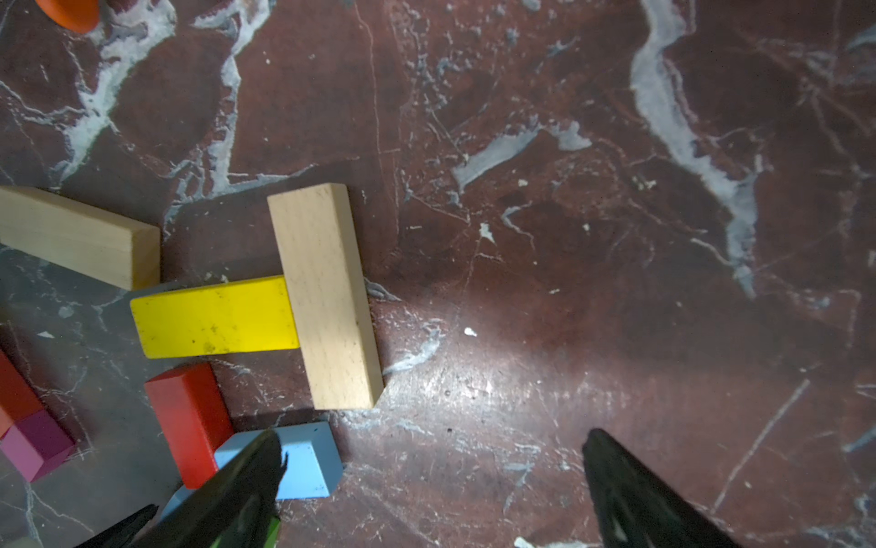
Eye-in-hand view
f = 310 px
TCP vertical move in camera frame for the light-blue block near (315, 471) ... down
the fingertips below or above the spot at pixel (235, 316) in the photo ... below
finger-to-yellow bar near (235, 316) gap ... 10.5 cm
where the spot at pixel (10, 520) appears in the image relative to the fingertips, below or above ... below
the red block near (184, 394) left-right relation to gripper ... left
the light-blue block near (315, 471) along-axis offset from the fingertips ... 2.8 cm
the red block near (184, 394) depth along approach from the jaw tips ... 4.9 cm
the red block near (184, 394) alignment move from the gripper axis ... 12.6 cm left, then 3.5 cm down
